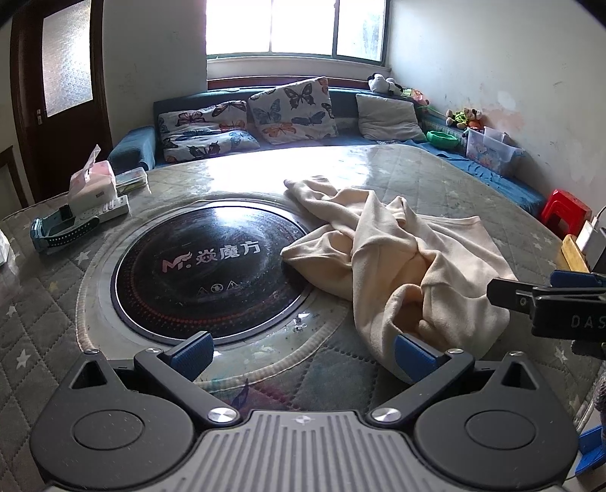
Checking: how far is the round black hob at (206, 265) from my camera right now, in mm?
About 292 mm

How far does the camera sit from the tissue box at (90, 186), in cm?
About 34.0 cm

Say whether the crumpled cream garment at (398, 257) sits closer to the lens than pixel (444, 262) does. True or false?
False

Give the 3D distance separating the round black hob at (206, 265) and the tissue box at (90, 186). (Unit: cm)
About 27.3 cm

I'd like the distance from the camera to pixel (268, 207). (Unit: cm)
About 38.8 cm

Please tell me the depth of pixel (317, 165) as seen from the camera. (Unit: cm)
About 52.8 cm

